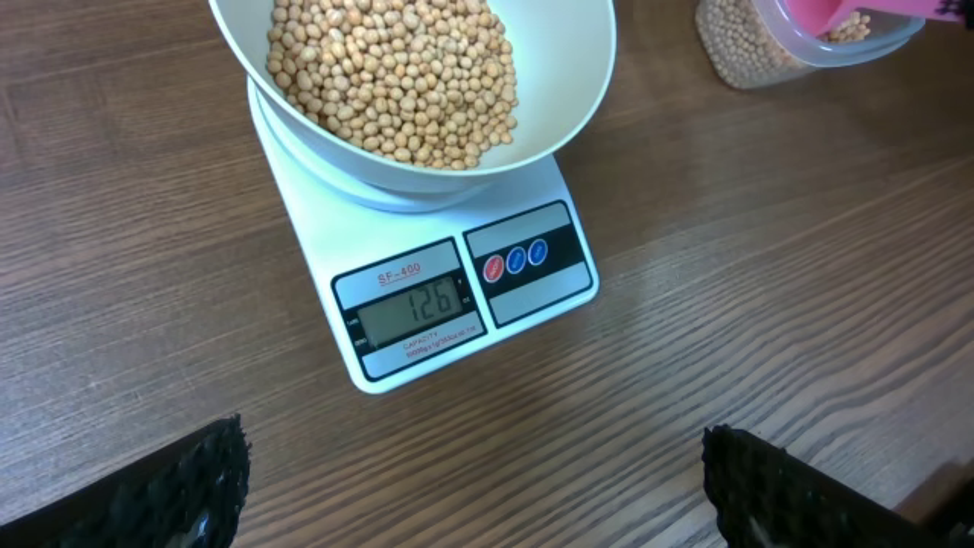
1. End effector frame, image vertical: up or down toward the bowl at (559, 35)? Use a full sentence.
In this camera frame, the fingers aim at the bowl once they move up.
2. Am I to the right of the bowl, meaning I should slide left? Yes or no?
No.
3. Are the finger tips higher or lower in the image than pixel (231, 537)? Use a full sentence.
The finger tips are higher in the image.
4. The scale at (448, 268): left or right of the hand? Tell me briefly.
The scale lies to the gripper's left.
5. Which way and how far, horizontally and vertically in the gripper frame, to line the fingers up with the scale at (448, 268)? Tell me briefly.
It's 0.021 m to the left and 0.040 m down.
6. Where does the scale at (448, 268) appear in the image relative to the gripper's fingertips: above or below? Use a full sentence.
The scale at (448, 268) appears above the gripper's fingertips in the image.
